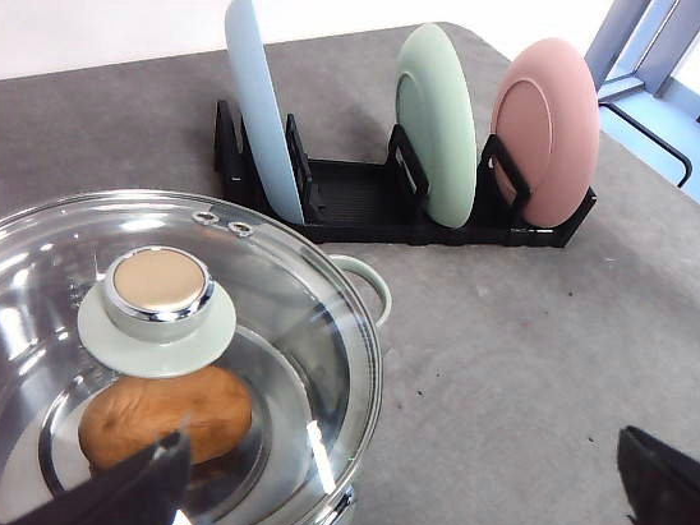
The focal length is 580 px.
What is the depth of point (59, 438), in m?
0.362
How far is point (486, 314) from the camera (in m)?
0.607
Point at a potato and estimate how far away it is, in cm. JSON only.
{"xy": [137, 411], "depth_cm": 32.5}
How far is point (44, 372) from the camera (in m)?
0.369
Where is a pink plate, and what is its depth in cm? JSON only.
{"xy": [546, 111], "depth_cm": 58.8}
